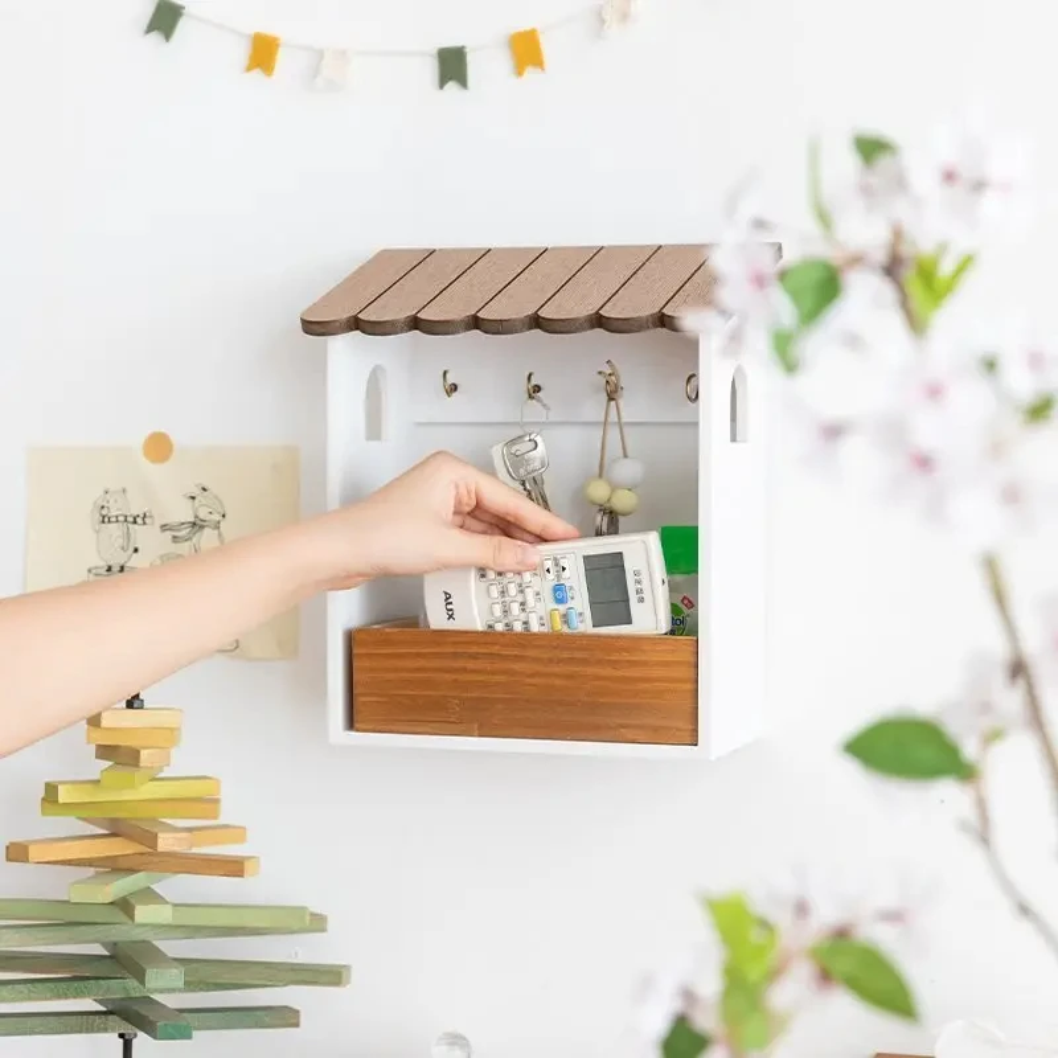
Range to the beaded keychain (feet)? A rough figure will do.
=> 5 feet
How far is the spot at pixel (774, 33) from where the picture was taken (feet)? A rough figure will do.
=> 5 feet
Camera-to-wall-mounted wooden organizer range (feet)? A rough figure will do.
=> 5 feet
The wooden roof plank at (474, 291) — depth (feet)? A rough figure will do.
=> 5 feet
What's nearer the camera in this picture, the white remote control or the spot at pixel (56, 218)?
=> the white remote control
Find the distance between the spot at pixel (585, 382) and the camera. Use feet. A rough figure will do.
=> 5 feet
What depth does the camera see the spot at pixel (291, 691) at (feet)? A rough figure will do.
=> 5 feet
